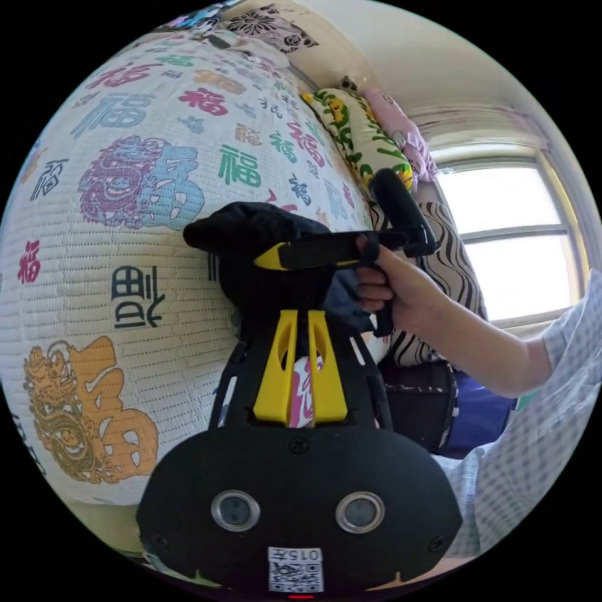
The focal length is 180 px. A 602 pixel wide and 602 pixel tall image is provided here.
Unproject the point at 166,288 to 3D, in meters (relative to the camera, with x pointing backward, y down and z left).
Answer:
(-0.186, -0.024, 0.176)

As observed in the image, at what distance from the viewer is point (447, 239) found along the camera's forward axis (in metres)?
0.886

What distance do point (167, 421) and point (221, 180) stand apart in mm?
391

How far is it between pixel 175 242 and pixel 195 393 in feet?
0.686

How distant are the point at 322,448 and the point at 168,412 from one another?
0.765 feet

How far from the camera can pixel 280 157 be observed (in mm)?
387

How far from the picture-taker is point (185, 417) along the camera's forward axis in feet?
0.586

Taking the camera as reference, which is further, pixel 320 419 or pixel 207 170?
pixel 207 170

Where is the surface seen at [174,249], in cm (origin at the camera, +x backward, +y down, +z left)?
(-19.3, -7.9, 17.5)

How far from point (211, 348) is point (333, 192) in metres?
0.733

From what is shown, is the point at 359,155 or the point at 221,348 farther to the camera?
the point at 359,155

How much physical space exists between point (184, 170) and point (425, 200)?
161.7 centimetres

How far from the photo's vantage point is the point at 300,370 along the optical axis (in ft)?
1.188

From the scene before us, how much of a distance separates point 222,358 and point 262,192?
336mm

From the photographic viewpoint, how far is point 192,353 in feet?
0.678

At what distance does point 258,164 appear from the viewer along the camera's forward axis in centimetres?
32.2

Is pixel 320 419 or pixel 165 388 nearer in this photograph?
pixel 320 419

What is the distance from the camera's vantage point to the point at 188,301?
20.9 centimetres

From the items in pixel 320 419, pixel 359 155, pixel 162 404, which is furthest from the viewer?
pixel 359 155

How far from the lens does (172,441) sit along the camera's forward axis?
0.496ft

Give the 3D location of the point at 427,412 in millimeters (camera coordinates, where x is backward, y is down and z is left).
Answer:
(-603, 490, -581)

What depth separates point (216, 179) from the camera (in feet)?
0.794

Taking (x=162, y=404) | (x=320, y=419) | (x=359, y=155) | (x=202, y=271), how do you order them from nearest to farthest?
(x=320, y=419)
(x=162, y=404)
(x=202, y=271)
(x=359, y=155)
